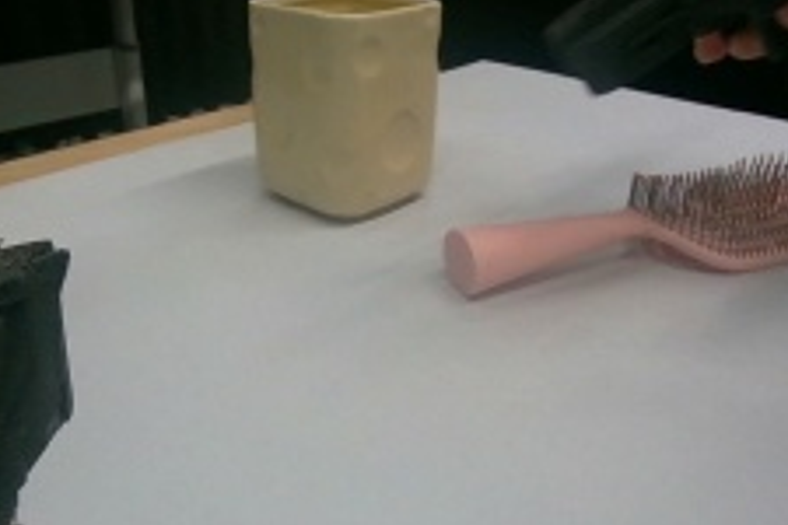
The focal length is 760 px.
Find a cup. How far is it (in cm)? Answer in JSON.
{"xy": [344, 40], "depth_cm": 36.2}
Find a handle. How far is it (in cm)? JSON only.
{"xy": [495, 253], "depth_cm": 33.1}
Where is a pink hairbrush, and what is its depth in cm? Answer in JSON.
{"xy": [740, 218], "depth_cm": 37.8}
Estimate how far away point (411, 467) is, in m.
0.24
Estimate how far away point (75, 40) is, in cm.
205.9
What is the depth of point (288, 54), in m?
0.38
